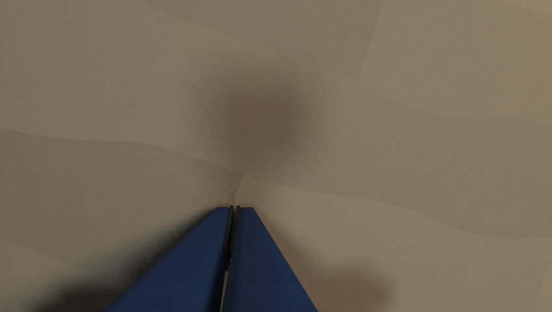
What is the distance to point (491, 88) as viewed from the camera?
0.475 ft

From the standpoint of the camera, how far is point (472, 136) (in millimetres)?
147

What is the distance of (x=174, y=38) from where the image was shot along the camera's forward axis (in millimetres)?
120

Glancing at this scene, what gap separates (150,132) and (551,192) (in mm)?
158

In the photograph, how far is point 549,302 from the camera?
170mm

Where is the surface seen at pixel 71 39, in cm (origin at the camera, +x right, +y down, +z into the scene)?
(-6.1, -3.5, 11.5)

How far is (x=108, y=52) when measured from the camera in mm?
118

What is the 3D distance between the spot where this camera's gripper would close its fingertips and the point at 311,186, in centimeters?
2.9

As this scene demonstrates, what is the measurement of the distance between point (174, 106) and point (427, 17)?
0.092m

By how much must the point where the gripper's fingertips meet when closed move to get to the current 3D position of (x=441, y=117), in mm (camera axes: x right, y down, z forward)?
(75, -35, 12)

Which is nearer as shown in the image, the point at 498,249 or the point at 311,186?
the point at 311,186

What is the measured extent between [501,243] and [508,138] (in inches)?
1.73

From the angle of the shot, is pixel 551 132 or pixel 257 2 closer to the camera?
pixel 257 2

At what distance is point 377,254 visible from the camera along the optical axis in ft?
0.488

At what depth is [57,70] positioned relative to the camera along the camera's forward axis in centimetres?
11.6

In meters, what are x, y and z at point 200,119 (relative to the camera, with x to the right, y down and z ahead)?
(-0.025, -0.012, 0.127)

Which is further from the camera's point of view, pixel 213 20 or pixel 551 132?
pixel 551 132

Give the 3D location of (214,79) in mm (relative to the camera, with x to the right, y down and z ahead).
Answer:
(-20, -25, 125)

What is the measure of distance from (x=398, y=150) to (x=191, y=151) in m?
0.075

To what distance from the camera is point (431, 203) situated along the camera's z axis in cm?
14.9

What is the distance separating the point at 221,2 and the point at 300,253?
0.090m

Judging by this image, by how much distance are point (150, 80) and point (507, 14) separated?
128 millimetres

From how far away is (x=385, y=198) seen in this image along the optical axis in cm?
14.5
